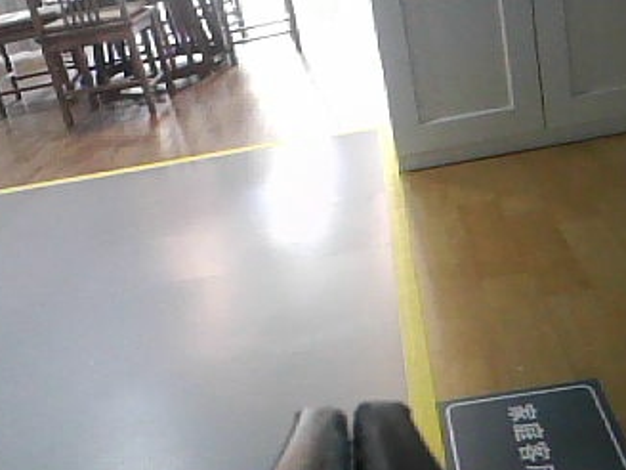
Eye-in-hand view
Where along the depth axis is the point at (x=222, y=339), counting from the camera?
216.9 centimetres
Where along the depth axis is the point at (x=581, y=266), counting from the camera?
210.2 centimetres
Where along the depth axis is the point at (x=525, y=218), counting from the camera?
240.7 centimetres
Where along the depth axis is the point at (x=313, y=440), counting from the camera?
10.7 centimetres
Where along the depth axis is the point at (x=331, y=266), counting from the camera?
239.3 centimetres
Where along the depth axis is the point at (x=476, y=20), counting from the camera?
273.8 centimetres
